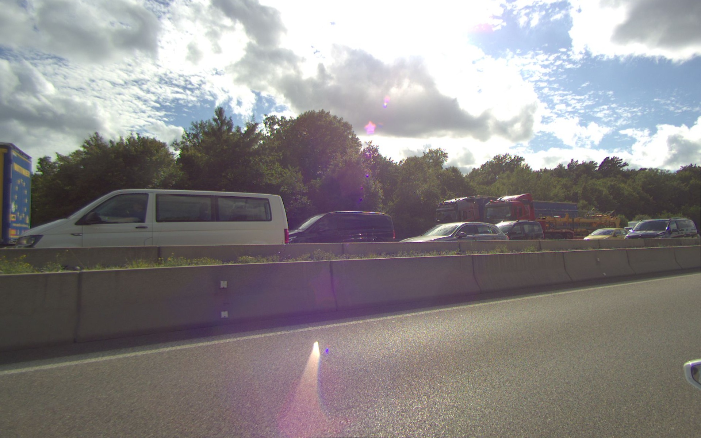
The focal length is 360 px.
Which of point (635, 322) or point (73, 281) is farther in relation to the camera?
point (635, 322)

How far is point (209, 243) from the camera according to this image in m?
6.44

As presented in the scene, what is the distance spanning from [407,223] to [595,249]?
108 feet

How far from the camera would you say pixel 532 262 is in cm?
912

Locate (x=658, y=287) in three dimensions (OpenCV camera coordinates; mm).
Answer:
(7323, 1517, 8632)

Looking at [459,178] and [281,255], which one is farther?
[459,178]

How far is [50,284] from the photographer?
434 centimetres

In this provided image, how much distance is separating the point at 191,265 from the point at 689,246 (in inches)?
712

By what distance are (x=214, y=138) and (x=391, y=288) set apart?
1760 inches

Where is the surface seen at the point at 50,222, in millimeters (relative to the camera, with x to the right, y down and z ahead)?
(-5385, 14, 6393)

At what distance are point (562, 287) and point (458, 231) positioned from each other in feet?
11.4

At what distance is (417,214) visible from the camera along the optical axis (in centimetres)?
4764

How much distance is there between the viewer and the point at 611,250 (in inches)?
439

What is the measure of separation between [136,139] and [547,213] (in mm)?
34855

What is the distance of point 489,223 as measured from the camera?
25535 mm

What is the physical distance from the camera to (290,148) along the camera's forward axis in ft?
185

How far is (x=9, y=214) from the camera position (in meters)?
11.7

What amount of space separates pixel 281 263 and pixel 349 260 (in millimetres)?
1265

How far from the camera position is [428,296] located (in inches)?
276

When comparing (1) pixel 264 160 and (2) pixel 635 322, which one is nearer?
(2) pixel 635 322

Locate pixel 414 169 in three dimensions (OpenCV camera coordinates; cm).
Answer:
(833, -678, 4848)

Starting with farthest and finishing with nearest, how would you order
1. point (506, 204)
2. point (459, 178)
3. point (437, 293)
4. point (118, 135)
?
point (459, 178) > point (118, 135) > point (506, 204) > point (437, 293)

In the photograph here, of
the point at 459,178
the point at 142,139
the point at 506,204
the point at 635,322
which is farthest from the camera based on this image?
the point at 459,178
